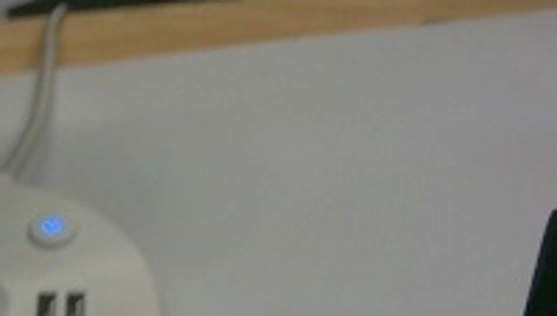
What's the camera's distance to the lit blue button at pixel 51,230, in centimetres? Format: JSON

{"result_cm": 19.5}

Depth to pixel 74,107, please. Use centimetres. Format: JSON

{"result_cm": 30.1}

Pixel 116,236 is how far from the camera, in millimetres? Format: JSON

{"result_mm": 202}

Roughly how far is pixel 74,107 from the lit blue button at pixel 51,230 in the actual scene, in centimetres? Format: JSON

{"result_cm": 12.0}

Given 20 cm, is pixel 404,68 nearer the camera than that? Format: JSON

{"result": false}

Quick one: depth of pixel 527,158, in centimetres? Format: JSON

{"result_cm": 34.3}

